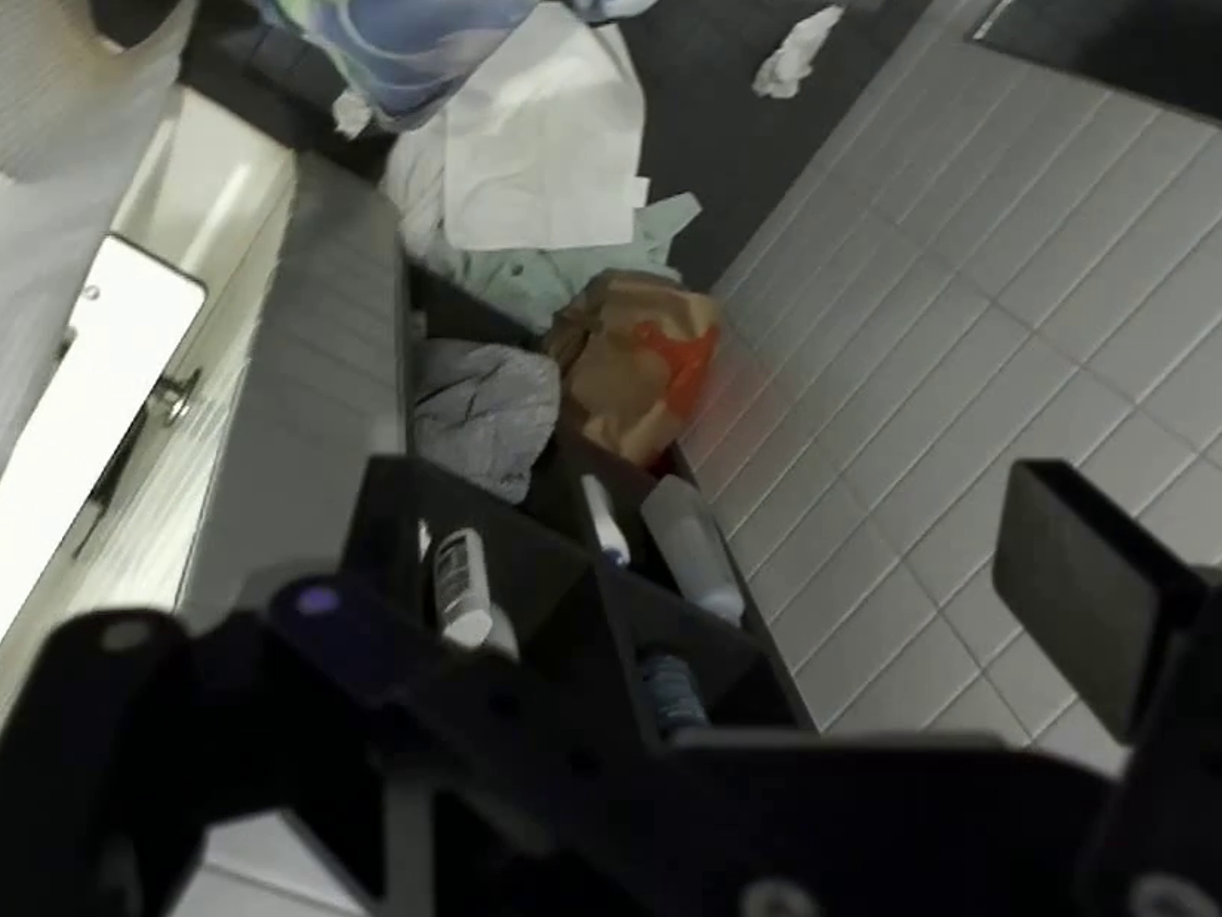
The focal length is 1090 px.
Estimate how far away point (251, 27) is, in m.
1.37
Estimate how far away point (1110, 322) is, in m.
0.93
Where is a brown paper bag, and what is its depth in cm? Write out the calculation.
Location: (634, 331)
Edges: (590, 439), (664, 279)
Span in pixels = √((664 - 590)² + (439 - 279)²) = 176 px
True span ≈ 21.6 cm
Depth = focal length · true span / span in pixels = 1090 · 21.6 / 176 = 133.8 cm
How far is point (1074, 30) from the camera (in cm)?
143.0
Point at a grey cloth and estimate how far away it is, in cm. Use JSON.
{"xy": [483, 382], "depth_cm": 115.7}
